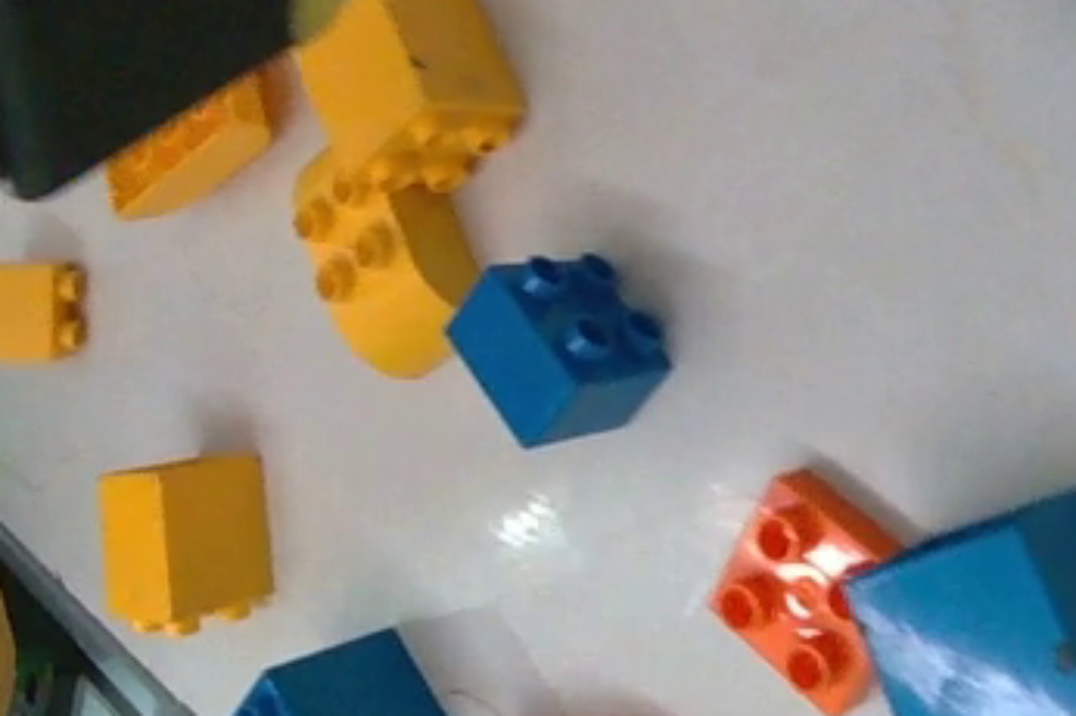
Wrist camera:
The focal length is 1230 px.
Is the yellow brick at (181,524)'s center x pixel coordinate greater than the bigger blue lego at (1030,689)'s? no
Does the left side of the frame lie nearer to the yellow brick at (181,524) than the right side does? yes
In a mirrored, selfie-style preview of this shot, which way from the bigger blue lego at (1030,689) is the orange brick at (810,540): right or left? right
